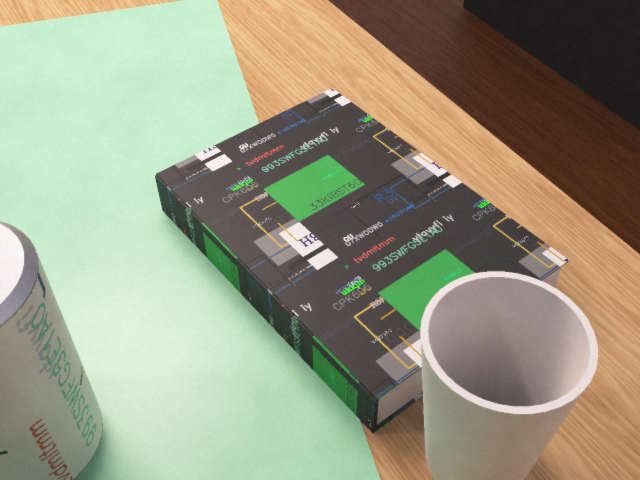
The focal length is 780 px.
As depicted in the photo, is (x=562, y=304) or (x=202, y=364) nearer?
(x=562, y=304)

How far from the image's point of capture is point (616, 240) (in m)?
0.462

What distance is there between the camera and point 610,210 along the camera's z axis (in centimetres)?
157.4

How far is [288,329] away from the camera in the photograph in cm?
40.2

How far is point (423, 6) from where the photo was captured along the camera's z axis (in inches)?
83.46

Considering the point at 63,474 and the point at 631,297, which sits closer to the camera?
the point at 63,474

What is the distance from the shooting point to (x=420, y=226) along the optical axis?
42.9cm

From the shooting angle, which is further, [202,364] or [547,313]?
[202,364]

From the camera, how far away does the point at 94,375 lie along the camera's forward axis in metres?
0.400

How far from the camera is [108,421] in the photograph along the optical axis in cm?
38.2

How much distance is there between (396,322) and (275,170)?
0.425ft

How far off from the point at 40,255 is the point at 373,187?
19.8 centimetres

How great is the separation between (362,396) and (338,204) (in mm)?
121

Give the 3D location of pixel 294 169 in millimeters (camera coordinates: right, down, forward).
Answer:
(-15, -42, 462)

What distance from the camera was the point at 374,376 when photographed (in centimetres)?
36.2

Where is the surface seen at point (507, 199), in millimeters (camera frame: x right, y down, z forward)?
(117, -25, 487)

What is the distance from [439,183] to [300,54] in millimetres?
202
